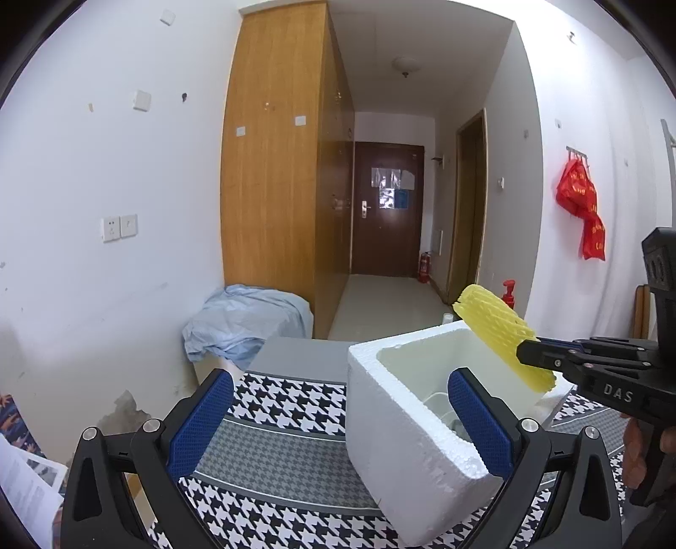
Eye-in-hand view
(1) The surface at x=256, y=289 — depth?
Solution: roughly 1.484 metres
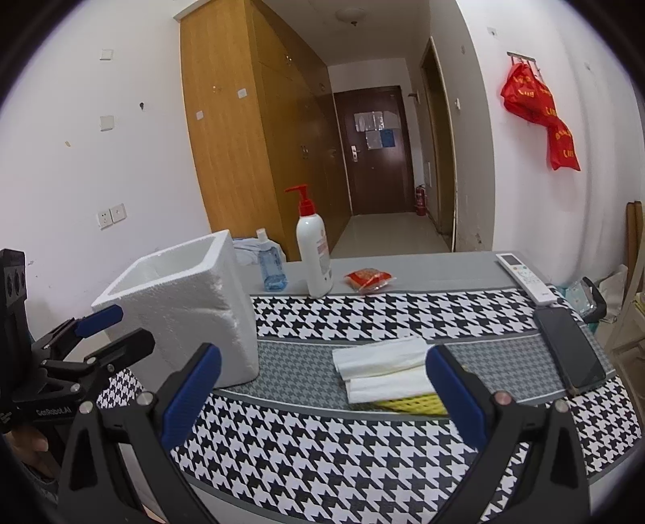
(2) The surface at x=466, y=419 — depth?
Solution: roughly 0.065 metres
